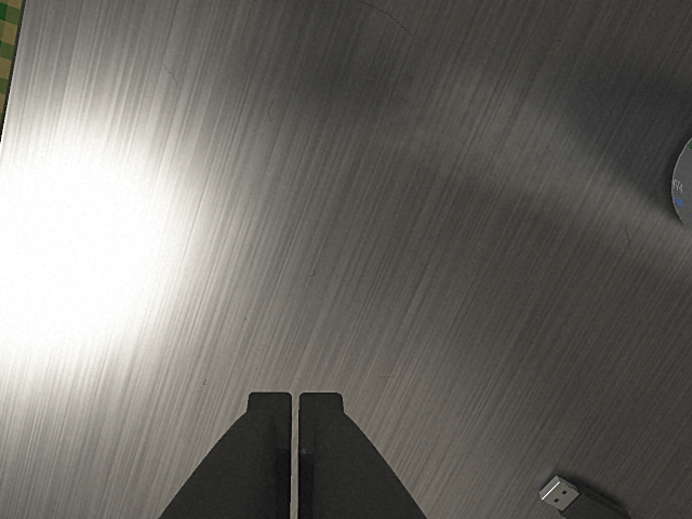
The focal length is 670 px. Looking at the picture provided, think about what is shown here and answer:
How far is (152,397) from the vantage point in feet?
0.934

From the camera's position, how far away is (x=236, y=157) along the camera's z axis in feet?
0.812

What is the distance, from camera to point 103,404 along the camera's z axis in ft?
0.935

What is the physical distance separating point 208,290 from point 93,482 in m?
0.113

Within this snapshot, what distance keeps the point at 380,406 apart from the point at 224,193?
0.373 ft

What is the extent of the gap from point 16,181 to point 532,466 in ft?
0.813

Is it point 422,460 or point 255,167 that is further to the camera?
point 422,460

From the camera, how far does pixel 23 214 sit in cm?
25.2

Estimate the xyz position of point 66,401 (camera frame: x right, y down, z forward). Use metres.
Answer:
(-0.121, 0.062, 0.284)

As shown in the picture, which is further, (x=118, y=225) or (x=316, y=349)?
(x=316, y=349)

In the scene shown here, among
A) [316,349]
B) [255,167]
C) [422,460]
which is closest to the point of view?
[255,167]

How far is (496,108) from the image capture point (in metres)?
0.245

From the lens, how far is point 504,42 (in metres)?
0.237

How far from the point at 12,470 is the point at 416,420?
184mm

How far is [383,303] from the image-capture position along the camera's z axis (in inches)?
10.71

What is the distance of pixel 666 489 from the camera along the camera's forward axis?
1.024 ft

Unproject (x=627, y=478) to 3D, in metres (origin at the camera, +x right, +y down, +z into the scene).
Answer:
(0.126, 0.098, 0.309)
